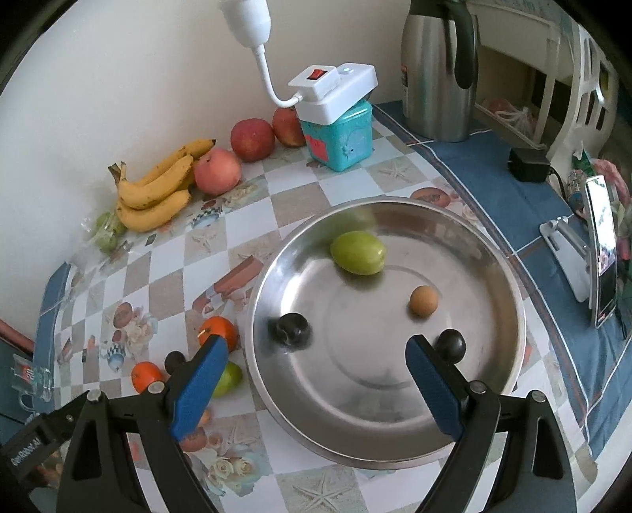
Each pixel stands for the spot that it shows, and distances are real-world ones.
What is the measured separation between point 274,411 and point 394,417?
95 mm

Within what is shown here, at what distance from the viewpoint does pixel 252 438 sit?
174 millimetres

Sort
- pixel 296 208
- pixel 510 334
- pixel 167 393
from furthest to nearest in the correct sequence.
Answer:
pixel 296 208 > pixel 510 334 > pixel 167 393

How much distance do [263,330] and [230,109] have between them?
1.308 ft

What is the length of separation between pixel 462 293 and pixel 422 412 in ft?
0.37

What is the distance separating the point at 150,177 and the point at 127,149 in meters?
0.12

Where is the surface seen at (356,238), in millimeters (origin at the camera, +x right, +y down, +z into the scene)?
(37, -29, 211)

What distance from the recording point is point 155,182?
305 millimetres

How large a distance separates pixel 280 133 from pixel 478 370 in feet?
1.34

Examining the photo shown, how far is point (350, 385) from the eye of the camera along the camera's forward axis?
0.18m

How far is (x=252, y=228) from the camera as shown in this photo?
0.29 meters

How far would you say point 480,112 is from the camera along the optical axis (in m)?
0.36

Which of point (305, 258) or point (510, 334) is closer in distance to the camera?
point (510, 334)

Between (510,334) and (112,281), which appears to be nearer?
(510,334)

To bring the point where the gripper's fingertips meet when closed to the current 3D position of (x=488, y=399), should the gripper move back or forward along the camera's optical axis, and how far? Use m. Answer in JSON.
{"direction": "back", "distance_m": 0.071}

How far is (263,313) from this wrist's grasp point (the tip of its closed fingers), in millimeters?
89

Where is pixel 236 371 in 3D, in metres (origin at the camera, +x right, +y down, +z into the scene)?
(-0.069, 0.088, 0.192)

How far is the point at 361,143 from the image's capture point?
11.37 inches

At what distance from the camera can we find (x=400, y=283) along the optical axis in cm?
21.9

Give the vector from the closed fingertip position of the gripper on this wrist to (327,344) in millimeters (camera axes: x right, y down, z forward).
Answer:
(10, 28, 76)

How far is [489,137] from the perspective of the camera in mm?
307

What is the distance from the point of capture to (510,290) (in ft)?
0.52

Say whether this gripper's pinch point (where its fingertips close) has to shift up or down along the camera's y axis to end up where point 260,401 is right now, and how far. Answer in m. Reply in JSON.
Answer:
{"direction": "down", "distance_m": 0.080}

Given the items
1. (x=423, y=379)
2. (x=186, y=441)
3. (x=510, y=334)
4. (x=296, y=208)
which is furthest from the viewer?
(x=296, y=208)

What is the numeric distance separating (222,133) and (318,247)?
334 millimetres

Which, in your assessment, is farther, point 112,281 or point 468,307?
point 112,281

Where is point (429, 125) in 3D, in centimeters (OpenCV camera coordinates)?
(19.0, -24.1, 31.5)
